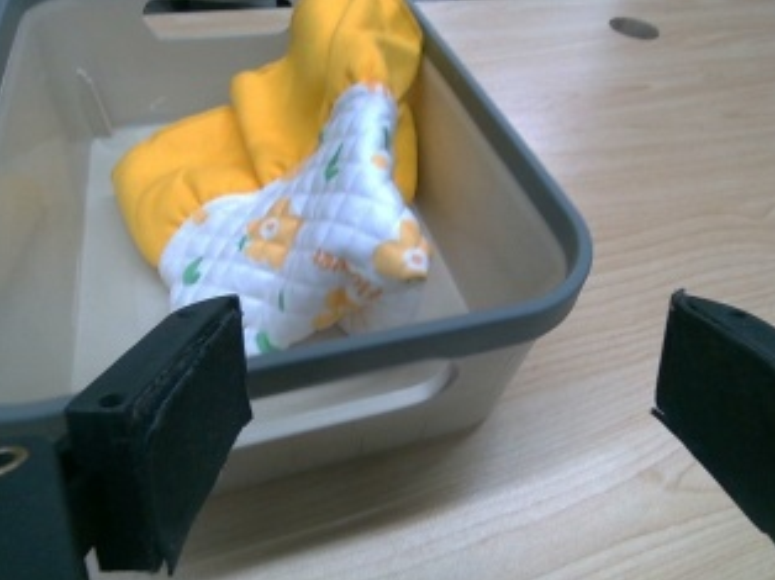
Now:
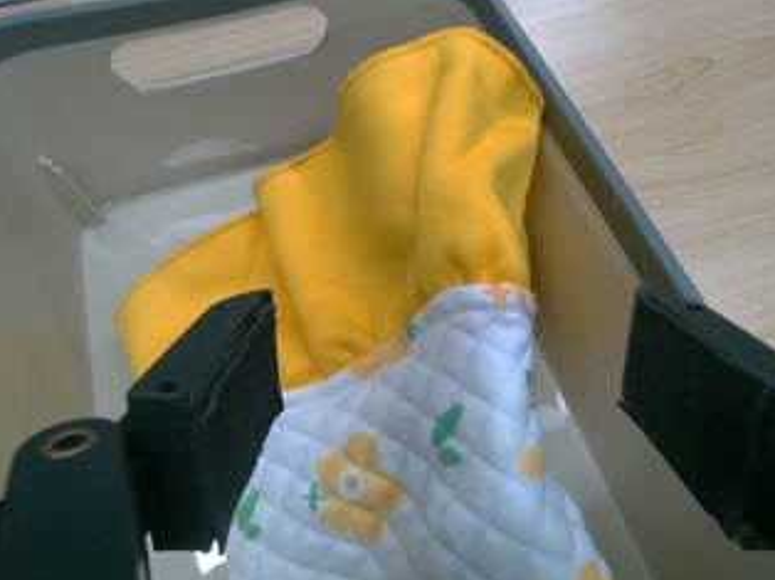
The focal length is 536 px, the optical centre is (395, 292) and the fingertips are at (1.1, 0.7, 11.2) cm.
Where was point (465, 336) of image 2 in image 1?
[350, 113]
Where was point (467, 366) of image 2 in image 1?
[349, 125]
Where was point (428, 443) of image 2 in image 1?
[321, 179]
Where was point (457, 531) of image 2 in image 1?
[331, 207]
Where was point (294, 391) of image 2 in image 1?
[239, 196]
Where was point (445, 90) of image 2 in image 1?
[354, 1]
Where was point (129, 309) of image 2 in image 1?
[124, 165]
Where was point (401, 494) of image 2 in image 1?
[302, 223]
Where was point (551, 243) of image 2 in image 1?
[433, 144]
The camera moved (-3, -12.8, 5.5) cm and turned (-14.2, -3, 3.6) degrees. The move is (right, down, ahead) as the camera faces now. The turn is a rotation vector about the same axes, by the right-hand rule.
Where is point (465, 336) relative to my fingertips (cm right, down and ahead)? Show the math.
Match in image 1: (350, 113)
Lens distortion: small
With the camera's turn undone = (350, 113) rotated by (14.2, 3, -3.6) degrees = (357, -48)
Shift in y = -48 - 336 = -384 px
Pixels from centre = -48 - 292 = -340 px
Depth = (focal length × move down - pixels from centre × move ahead) / shift = (536 × (-12.8) - (-340) × 5.5) / (-384) = (-6860.8 - (-1870)) / (-384) = -4990.8 / (-384) = 13.0 cm
Right of the camera = (x - centre x) × depth / focal length = (465 - 395) × 13.0 / 536 = 1.7 cm
Down from the camera = (y - centre y) × depth / focal length = (336 - 292) × 13.0 / 536 = 1.1 cm
Offset = (right, down, depth) - fingertips = (1.7, 1.1, 13.0) - (1.1, 0.7, 11.2) = (0.6, 0.4, 1.8) cm
Between the fingers? no
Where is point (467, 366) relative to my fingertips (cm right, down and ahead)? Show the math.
Match in image 1: (349, 125)
Lens distortion: small
With the camera's turn undone = (349, 125) rotated by (14.2, 3, -3.6) degrees = (357, -33)
Shift in y = -33 - 366 = -399 px
Pixels from centre = -33 - 292 = -325 px
Depth = (focal length × move down - pixels from centre × move ahead) / shift = (536 × (-12.8) - (-325) × 5.5) / (-399) = (-6860.8 - (-1787.5)) / (-399) = -5073.3 / (-399) = 12.7 cm
Right of the camera = (x - centre x) × depth / focal length = (467 - 395) × 12.7 / 536 = 1.7 cm
Down from the camera = (y - centre y) × depth / focal length = (366 - 292) × 12.7 / 536 = 1.8 cm
Offset = (right, down, depth) - fingertips = (1.7, 1.8, 12.7) - (1.1, 0.7, 11.2) = (0.6, 1.1, 1.5) cm
Between the fingers? maybe
